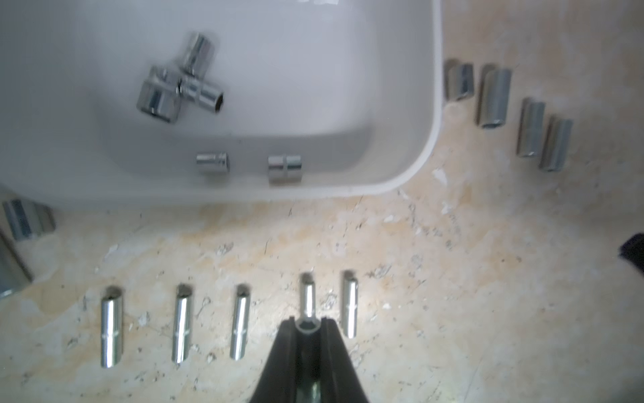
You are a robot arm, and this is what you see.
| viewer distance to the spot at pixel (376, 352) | 8.2 inches. |
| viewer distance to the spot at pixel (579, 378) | 9.9 inches. |
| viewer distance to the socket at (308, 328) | 3.3 inches. |
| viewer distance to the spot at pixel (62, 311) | 6.5 inches. |
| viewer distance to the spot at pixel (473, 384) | 9.0 inches. |
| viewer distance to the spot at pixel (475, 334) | 8.9 inches. |
